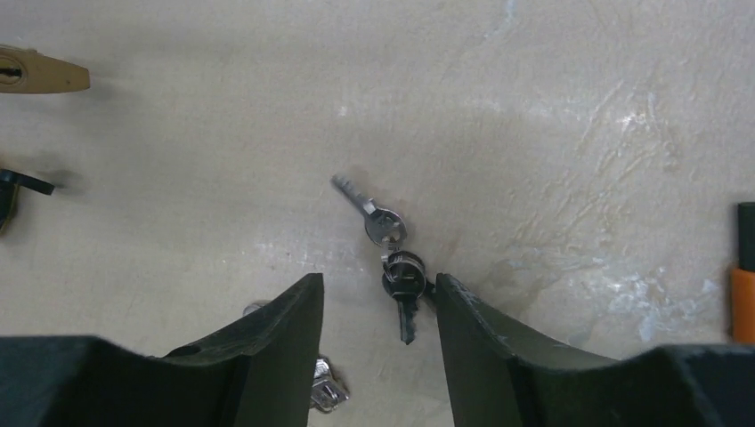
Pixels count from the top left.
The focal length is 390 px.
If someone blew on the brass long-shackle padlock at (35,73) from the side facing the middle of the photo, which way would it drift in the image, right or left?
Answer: Left
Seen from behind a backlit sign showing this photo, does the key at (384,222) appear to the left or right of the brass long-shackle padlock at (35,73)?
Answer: Left
